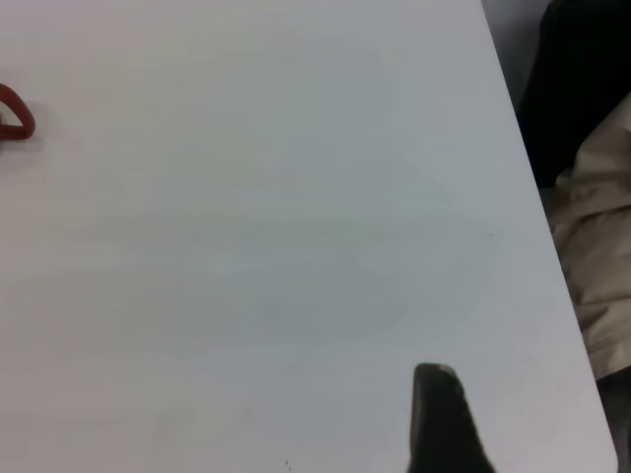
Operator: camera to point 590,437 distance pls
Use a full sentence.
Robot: From where the picture was taken, point 590,437 is about 442 mm away.
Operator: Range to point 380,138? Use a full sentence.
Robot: From the lens, point 380,138 is about 569 mm away.
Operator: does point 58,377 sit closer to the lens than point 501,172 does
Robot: Yes
